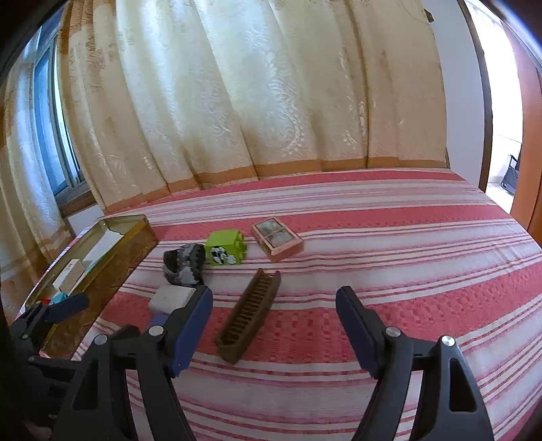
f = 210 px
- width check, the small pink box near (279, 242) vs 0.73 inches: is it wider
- yes
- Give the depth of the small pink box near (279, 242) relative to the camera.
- 9 inches
